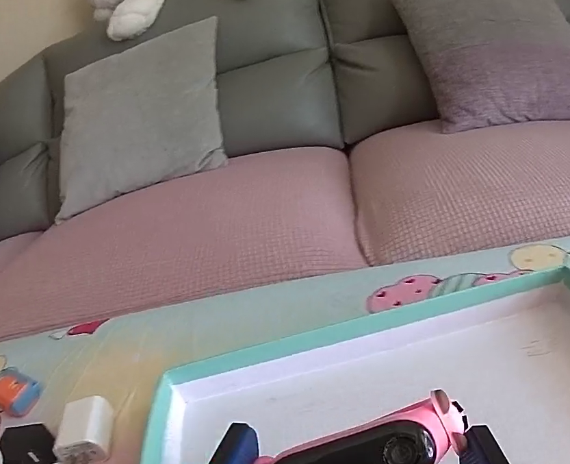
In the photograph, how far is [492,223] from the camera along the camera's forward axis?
16.56 inches

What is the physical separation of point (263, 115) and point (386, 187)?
0.428 meters

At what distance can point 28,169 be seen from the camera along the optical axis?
3.408ft

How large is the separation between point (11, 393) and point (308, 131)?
76.8 centimetres

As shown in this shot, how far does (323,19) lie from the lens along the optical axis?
983 millimetres

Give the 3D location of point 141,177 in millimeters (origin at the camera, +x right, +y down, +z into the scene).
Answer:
(-291, -119, 819)

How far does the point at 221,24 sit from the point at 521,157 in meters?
0.751

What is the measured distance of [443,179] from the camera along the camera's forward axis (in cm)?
51.3

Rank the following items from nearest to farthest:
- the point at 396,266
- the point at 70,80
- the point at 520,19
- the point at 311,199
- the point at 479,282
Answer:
the point at 479,282, the point at 396,266, the point at 311,199, the point at 520,19, the point at 70,80

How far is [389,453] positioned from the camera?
0.088 meters

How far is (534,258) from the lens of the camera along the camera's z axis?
0.318m

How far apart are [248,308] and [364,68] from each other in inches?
27.85

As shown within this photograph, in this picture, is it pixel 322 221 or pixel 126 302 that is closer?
pixel 126 302

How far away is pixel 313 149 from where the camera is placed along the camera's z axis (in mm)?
881

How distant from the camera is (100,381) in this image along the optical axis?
32.2 cm

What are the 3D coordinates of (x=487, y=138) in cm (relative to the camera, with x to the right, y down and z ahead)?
(32.5, -16.9, 63.3)

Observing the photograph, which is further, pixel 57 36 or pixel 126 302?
pixel 57 36

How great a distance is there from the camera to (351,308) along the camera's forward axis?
32.1 centimetres

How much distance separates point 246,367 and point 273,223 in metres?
0.287

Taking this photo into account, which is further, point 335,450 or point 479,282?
point 479,282

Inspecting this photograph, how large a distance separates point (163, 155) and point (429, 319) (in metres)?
0.687

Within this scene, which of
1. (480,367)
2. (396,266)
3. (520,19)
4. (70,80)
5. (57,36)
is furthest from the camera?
(57,36)

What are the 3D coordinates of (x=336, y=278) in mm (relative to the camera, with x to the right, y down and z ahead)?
(46, 41, 372)
